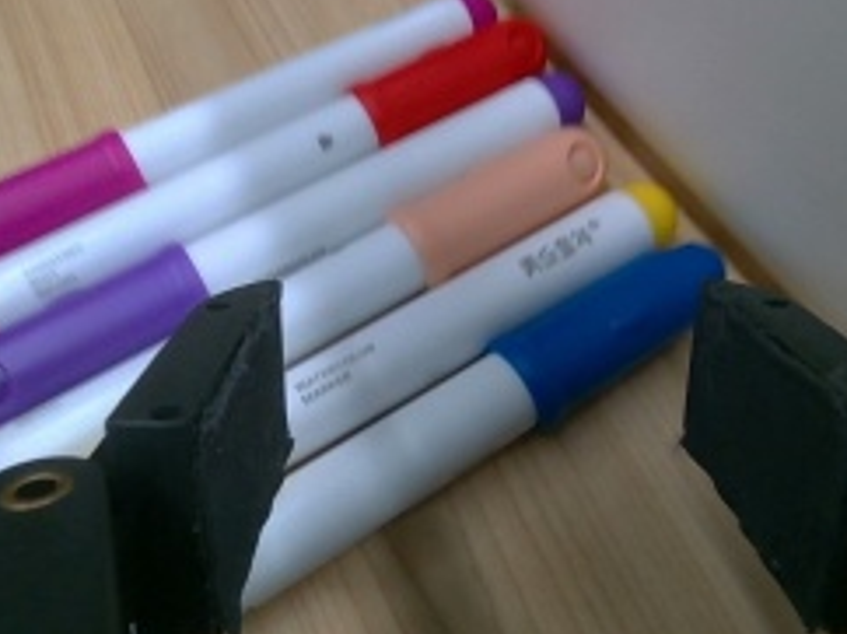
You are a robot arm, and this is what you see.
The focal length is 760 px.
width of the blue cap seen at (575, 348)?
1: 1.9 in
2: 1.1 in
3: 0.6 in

3: 0.6 in

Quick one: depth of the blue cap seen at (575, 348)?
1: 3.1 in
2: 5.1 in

2: 5.1 in

